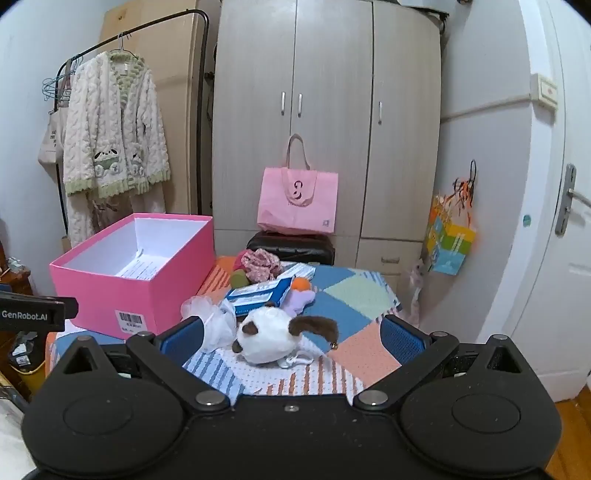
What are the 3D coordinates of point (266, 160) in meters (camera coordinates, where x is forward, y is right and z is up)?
(1.150, -0.108, 0.422)

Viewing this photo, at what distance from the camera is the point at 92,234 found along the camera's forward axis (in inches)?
36.56

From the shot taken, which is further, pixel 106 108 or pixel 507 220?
pixel 106 108

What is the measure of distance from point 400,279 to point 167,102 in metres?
1.519

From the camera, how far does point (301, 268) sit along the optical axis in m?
0.557

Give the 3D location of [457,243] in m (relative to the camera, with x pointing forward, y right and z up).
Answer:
(0.820, 0.569, 0.044)

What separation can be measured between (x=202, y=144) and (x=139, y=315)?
4.116 ft

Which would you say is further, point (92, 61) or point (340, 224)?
point (340, 224)

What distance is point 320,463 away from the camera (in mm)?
39

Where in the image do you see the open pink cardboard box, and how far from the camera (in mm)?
(147, 299), 306 mm

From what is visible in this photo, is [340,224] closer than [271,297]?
No

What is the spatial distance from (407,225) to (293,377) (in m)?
1.128

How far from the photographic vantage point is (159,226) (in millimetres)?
564

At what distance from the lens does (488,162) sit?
2.354ft

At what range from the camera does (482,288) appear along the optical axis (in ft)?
2.404

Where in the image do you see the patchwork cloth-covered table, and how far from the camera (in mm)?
(354, 295), 511 mm

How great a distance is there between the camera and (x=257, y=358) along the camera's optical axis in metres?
0.314

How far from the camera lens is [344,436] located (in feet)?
0.150

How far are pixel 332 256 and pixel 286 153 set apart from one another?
485 millimetres
